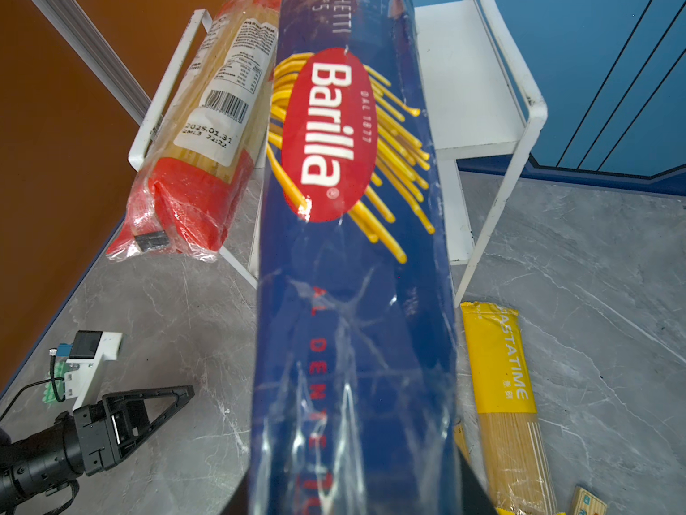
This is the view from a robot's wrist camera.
Q1. Is the point at 61,105 nearer to the camera than the point at 652,449, or the other way round?
(A) the point at 61,105 (B) the point at 652,449
A1. B

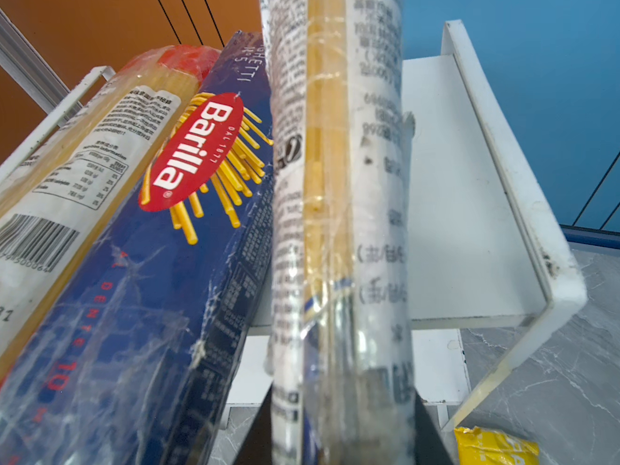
Q2. Is the point at 307,430 nearer to the camera than the point at 75,243, or the other way round?
(A) the point at 75,243 (B) the point at 307,430
A2. B

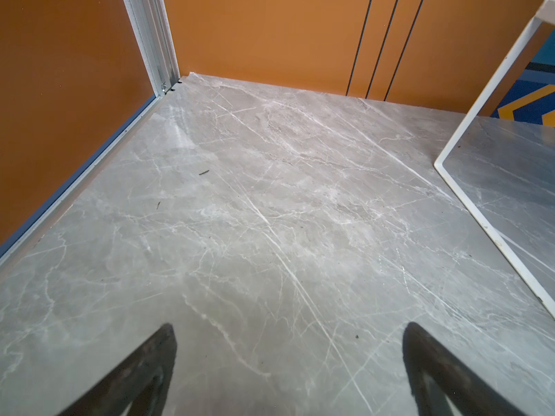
Q3. Is the point at 198,266 nearer to the camera than the point at 204,379, or the other way round?
(A) the point at 204,379 (B) the point at 198,266
A3. A

